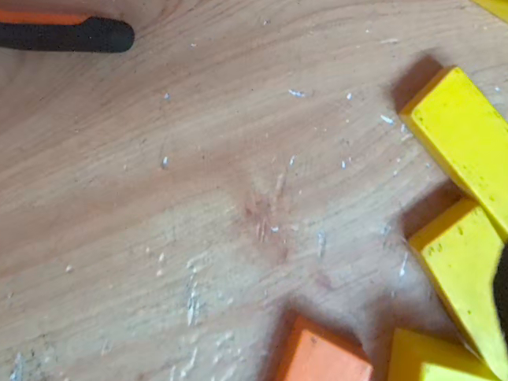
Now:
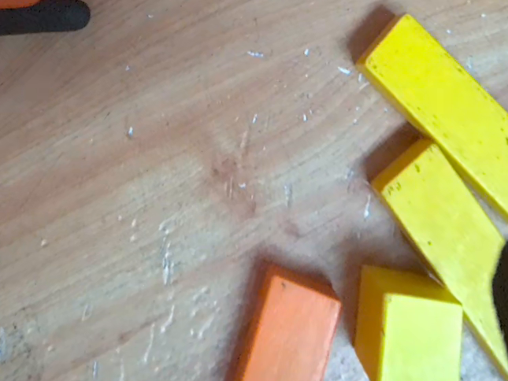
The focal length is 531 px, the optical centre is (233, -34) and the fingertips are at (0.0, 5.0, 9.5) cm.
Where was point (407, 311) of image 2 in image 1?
out of view
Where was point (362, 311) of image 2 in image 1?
[394, 378]
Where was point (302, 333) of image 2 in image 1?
out of view
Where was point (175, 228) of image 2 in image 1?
[203, 267]
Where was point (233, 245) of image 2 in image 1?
[262, 291]
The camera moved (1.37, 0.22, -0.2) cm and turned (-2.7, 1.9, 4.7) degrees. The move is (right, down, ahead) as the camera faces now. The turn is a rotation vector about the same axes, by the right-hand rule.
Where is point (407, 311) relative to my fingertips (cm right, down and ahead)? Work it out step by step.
Same point in image 1: out of view, so can't triangulate
Estimated depth ≈ 18.9 cm
Right of the camera ≈ 6.2 cm
Down from the camera ≈ 11.5 cm
Offset = (right, down, depth) - fingertips = (6.2, 11.5, 18.9) - (0.0, 5.0, 9.5) = (6.2, 6.5, 9.4) cm
Between the fingers? no
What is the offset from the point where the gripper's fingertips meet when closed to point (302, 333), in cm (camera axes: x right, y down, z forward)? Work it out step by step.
Same point in image 1: out of view, so can't triangulate
Estimated depth ≈ 19.9 cm
Right of the camera ≈ 2.6 cm
Down from the camera ≈ 12.9 cm
Offset = (right, down, depth) - fingertips = (2.6, 12.9, 19.9) - (0.0, 5.0, 9.5) = (2.6, 7.9, 10.4) cm
Between the fingers? no
